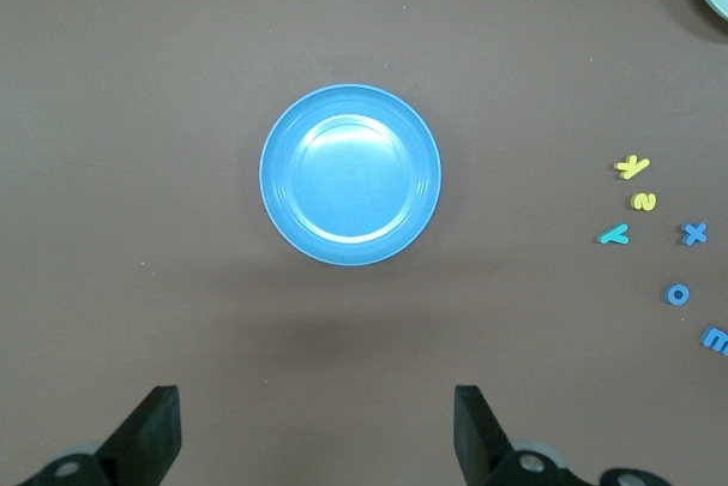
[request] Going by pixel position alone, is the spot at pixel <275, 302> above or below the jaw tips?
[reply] above
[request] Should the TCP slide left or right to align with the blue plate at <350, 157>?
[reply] right
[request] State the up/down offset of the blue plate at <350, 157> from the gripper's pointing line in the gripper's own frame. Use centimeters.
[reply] up: 10.0 centimetres
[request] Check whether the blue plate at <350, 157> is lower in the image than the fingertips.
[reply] no
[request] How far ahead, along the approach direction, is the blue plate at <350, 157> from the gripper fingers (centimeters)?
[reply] 36.6 centimetres
